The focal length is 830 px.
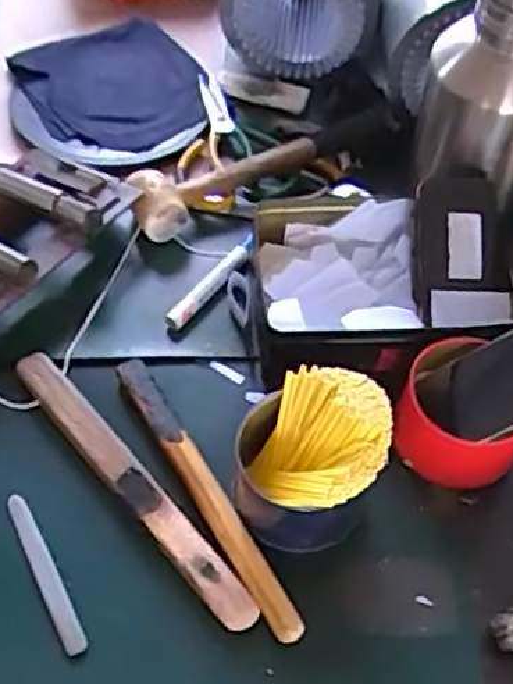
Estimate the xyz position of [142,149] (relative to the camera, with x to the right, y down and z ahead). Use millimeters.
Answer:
(-109, -183, 849)

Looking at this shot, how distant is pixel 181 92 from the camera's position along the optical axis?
0.894 meters

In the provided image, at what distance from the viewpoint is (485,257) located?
0.712m

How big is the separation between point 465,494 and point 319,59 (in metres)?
0.502

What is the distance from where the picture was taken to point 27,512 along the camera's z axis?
0.613 meters

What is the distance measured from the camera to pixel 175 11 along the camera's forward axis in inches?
38.93

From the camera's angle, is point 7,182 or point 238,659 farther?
point 7,182

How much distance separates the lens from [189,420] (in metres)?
0.672

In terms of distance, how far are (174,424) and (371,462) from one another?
17.5cm

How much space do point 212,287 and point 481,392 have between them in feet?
0.840

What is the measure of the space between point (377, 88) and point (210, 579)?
1.814 ft

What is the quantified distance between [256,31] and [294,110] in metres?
0.101

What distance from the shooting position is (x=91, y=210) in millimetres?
714

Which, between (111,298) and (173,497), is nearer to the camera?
(173,497)

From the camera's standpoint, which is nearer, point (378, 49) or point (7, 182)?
point (7, 182)

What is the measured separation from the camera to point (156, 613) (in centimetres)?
57.5

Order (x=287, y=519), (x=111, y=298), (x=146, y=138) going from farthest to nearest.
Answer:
1. (x=146, y=138)
2. (x=111, y=298)
3. (x=287, y=519)

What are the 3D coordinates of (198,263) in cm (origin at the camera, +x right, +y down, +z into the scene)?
(-5.1, -6.8, 76.9)

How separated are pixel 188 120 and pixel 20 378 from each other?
0.340 m

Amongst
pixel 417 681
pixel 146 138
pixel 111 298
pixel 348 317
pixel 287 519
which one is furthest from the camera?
pixel 146 138

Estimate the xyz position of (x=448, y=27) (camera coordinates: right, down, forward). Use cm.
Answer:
(16.7, -26.6, 74.5)

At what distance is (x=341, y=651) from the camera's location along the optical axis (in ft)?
1.810

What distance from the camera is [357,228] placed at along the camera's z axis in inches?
28.80
